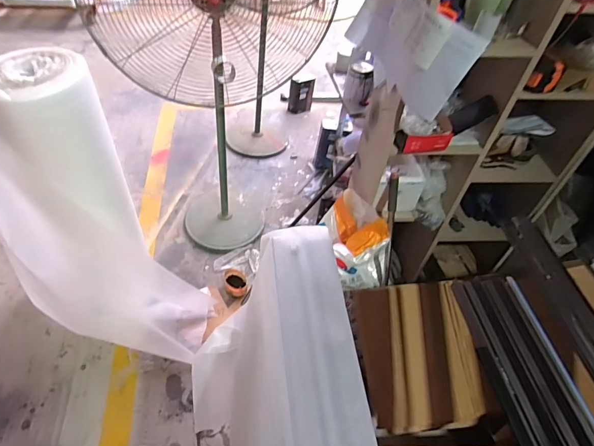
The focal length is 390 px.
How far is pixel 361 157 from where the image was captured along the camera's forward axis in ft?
4.668

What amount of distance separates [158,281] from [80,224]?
0.403m

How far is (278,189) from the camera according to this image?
2.346 meters

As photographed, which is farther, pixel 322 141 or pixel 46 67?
pixel 322 141

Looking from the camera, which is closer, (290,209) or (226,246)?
(226,246)

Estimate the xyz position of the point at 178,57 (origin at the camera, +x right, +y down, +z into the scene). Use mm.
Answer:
(-401, -560, 1264)

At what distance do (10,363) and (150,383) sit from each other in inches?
22.94

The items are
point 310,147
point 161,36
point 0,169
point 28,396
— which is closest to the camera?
point 0,169

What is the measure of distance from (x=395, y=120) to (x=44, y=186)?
104.9cm

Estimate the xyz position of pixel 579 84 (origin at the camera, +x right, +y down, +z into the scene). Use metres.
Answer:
(0.762, -0.378, 1.101)

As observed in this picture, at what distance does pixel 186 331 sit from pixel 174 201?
81.3 centimetres

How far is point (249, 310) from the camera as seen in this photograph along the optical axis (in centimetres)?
77.4

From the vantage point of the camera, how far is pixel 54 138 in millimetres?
1004

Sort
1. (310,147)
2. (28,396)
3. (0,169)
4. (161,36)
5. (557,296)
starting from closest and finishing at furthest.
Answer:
1. (557,296)
2. (0,169)
3. (161,36)
4. (28,396)
5. (310,147)

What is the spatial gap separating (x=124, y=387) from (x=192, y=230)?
2.681 feet

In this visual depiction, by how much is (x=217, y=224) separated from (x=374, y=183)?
0.998 meters

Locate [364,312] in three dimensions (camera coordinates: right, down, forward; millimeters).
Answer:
(223, 297, 1329)

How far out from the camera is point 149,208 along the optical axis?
2.124m

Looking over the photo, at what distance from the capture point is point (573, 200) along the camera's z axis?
150.2 centimetres

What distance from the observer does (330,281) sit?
76.6 cm

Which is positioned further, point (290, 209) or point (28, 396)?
point (290, 209)

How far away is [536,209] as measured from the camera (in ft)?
4.849

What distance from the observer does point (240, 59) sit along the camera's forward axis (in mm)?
1379
